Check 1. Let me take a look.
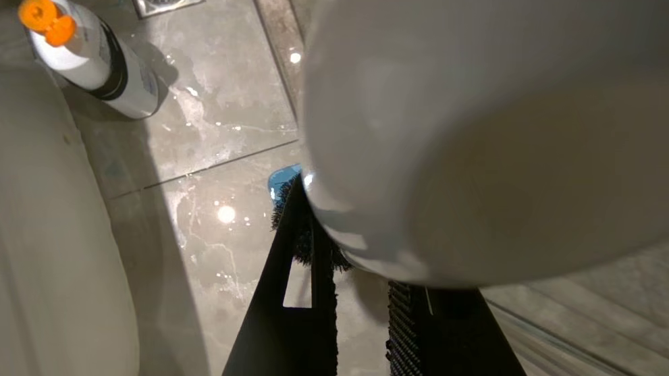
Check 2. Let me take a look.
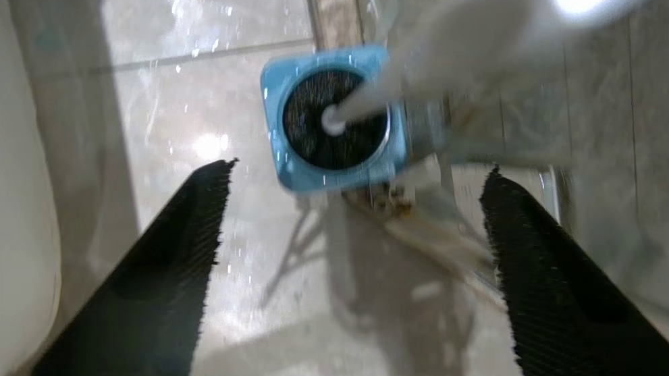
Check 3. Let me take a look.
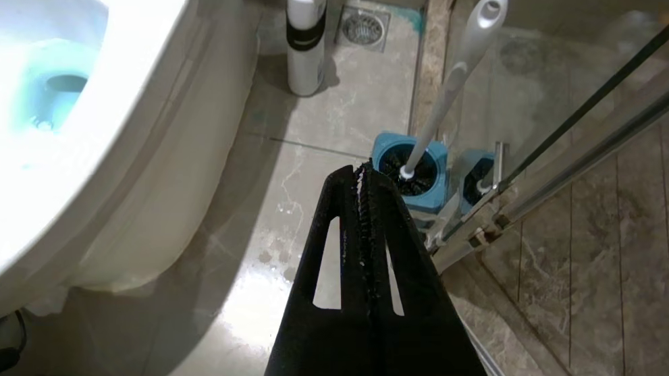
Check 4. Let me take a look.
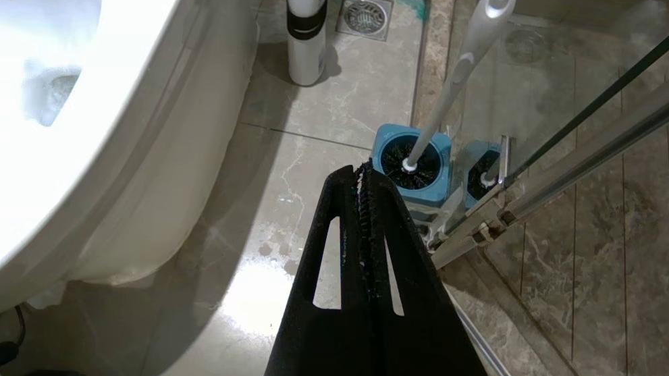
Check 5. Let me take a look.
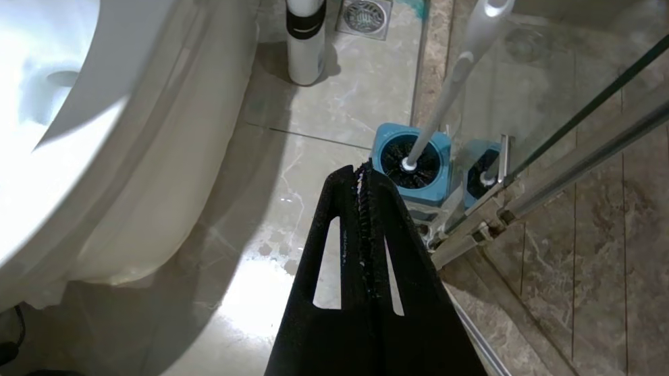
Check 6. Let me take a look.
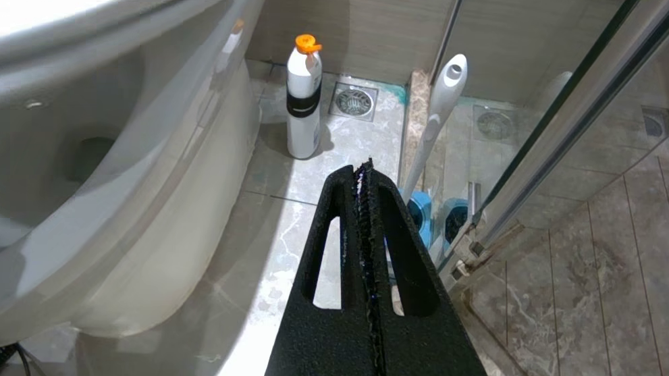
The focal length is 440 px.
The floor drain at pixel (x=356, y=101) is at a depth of 39.5 inches.
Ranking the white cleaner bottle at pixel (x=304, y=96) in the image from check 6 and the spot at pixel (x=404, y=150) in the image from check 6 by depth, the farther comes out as the spot at pixel (x=404, y=150) in the image from check 6.
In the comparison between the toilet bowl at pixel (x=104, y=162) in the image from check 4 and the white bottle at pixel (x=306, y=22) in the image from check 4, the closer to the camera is the toilet bowl.
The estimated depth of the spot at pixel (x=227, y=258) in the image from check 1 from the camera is 25.3 inches.
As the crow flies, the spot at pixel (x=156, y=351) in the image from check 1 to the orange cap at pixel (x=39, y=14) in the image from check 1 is 18.4 inches.
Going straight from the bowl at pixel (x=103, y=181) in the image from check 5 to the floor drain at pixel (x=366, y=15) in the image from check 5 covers 26.8 inches.
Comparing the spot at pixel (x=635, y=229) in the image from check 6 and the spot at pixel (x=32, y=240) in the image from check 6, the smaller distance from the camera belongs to the spot at pixel (x=32, y=240) in the image from check 6.
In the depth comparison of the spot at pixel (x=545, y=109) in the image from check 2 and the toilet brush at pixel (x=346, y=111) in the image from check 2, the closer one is the toilet brush at pixel (x=346, y=111) in the image from check 2.
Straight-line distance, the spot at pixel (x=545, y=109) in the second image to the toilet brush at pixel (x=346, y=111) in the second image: 12.4 inches.
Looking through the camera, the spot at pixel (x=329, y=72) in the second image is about 13.0 inches away.
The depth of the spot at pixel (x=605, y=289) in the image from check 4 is 27.2 inches.
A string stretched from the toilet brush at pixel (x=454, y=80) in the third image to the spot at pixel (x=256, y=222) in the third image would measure 16.7 inches.
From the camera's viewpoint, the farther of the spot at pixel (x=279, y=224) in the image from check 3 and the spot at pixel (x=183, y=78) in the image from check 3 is the spot at pixel (x=279, y=224) in the image from check 3.
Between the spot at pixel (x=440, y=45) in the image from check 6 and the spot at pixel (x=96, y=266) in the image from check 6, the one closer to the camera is the spot at pixel (x=96, y=266) in the image from check 6.
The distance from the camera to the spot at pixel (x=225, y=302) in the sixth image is 28.7 inches.
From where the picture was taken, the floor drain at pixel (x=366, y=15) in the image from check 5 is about 34.6 inches away.
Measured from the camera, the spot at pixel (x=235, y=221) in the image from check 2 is 19.8 inches away.
